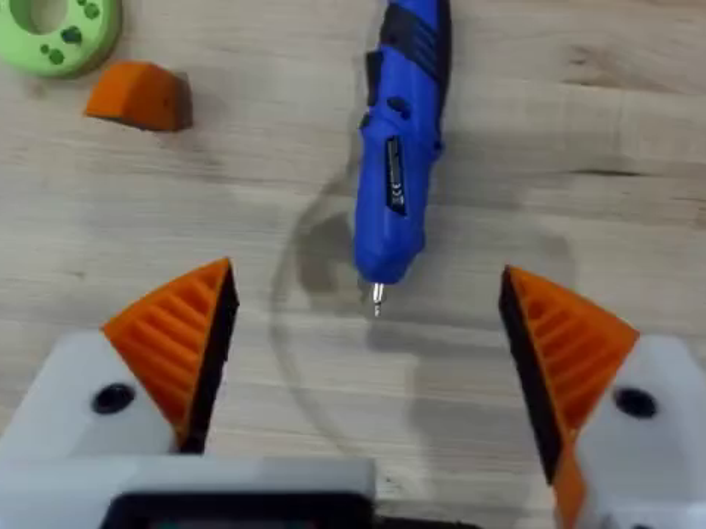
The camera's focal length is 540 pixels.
How far from the camera would you say the spot at pixel [180, 260] is? [centimetres] Leave out the unit.
39.2
How far from the camera would you say the spot at pixel [71, 315] is? [centimetres] Leave out the unit.
40.0
How far from the camera would you say the spot at pixel [687, 306] is? [centimetres] Leave out the unit.
38.9
How far from the camera would you say the spot at pixel [574, 55] is? [centimetres] Leave out the unit.
36.5
